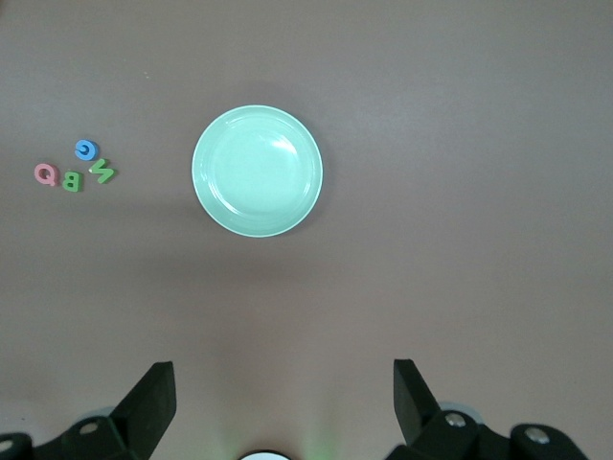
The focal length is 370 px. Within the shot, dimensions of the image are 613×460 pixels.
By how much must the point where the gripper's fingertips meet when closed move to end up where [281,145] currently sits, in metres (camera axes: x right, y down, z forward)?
(-0.032, -0.193, 0.410)

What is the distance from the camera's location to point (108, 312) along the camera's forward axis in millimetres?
639

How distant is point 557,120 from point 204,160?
54.4 cm

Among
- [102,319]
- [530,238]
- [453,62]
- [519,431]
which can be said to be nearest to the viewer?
[519,431]

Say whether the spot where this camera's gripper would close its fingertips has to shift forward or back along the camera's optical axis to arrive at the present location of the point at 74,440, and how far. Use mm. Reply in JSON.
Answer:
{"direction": "back", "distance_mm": 65}

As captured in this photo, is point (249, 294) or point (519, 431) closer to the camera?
point (519, 431)

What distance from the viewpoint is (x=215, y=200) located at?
58.4cm

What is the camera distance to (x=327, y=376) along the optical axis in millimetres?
654

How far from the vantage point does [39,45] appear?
1.819 ft

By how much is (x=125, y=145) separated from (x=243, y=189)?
0.198m

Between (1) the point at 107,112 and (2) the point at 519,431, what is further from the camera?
(1) the point at 107,112

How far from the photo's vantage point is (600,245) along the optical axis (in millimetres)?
597

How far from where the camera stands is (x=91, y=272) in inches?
24.61

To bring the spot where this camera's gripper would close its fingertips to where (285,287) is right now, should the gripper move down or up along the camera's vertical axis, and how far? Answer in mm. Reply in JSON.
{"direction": "down", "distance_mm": 33}

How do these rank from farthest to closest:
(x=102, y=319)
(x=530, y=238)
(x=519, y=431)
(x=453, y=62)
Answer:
(x=102, y=319), (x=530, y=238), (x=453, y=62), (x=519, y=431)

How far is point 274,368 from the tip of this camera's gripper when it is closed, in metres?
0.525

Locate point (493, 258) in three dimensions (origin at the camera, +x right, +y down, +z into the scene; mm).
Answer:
(304, 44, 605)

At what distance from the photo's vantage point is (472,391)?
0.654m

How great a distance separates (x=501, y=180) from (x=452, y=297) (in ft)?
0.671

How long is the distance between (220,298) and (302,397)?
9.15 inches

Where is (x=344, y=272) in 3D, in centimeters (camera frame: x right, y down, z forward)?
(5.9, 6.8, 61.5)

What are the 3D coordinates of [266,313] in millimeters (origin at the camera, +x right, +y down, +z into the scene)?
(-71, 140, 633)

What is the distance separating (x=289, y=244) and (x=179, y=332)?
25.0cm

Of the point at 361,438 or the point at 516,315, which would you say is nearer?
the point at 516,315

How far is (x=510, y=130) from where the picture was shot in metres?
0.564

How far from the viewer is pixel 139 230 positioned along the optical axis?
60.9cm

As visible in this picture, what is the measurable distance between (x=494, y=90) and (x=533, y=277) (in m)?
0.308
